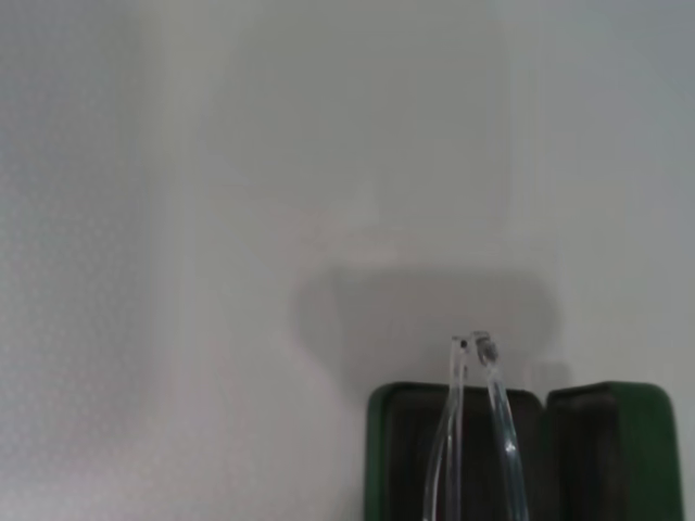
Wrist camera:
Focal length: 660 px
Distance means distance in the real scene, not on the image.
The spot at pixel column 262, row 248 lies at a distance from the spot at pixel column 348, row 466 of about 8 cm.
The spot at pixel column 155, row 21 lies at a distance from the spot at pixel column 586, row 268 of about 20 cm.
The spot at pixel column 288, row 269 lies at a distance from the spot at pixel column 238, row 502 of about 8 cm.
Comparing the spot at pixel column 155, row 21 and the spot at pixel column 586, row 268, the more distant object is the spot at pixel column 586, row 268.
